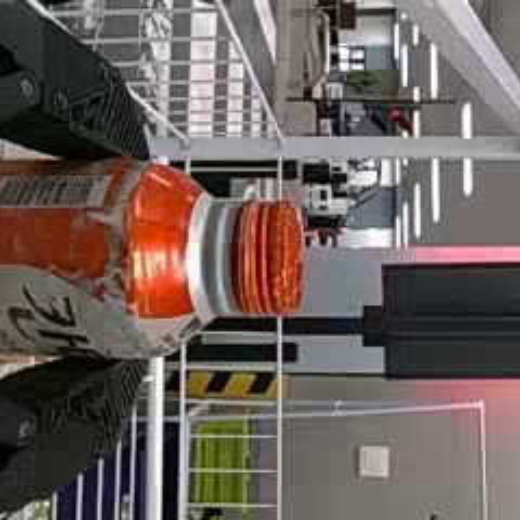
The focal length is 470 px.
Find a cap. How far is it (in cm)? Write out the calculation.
Pixel: (267, 274)
Endpoints: (268, 202), (268, 313)
Size in pixels = 313 - 202 = 111 px
Real size ≈ 3.3 cm
Distance from the camera = focal length × real size / size in pixels = 470 × 3.3 / 111 = 14.0 cm
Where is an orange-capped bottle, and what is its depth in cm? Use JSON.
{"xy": [92, 258], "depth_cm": 12.5}
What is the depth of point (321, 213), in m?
8.609
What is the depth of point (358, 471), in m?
1.947
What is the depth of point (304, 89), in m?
7.467
